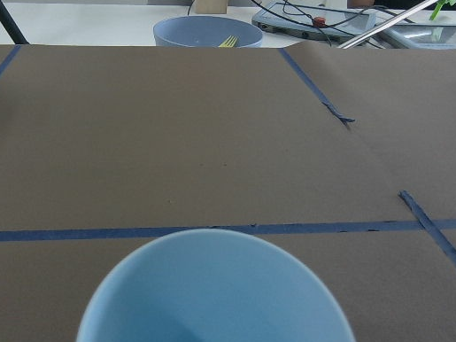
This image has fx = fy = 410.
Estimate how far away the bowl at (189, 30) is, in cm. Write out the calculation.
Actual span ≈ 19.6 cm
Edges: (153, 30), (262, 32)
Apparent span = √((262 - 153)² + (32 - 30)²) = 109 px
Depth = focal length × actual span / apparent span = 410 × 19.6 / 109 = 73.7 cm
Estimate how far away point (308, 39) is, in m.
1.029
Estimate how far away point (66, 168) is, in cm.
35.7
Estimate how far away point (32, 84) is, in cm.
49.9
